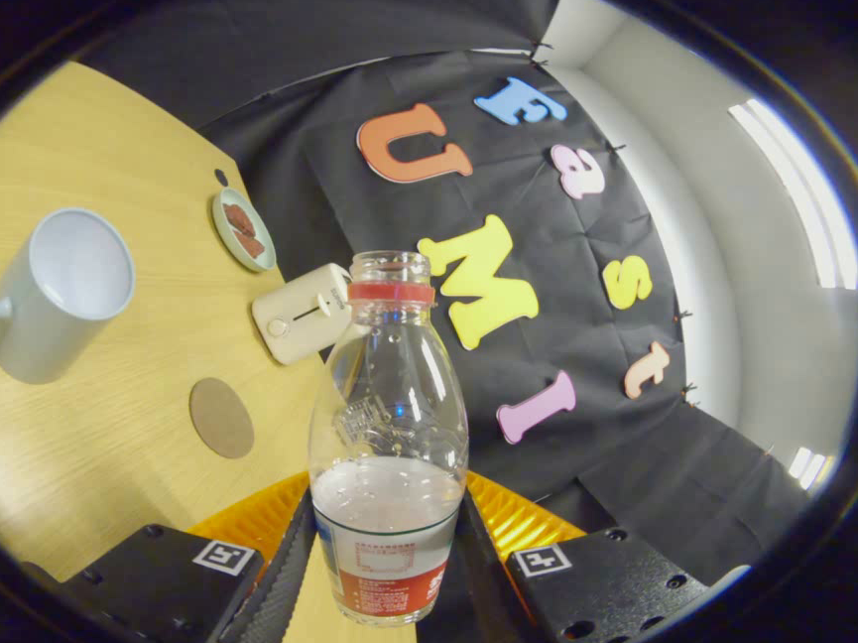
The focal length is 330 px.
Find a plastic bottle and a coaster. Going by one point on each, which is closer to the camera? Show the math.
Plastic bottle: pixel (389, 417), depth ≈ 9.5 cm
Coaster: pixel (216, 409), depth ≈ 30.2 cm
Depths: 9.5 < 30.2
Closer to the camera: plastic bottle
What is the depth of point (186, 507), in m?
0.190
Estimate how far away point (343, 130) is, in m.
0.721
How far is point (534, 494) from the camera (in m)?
0.986
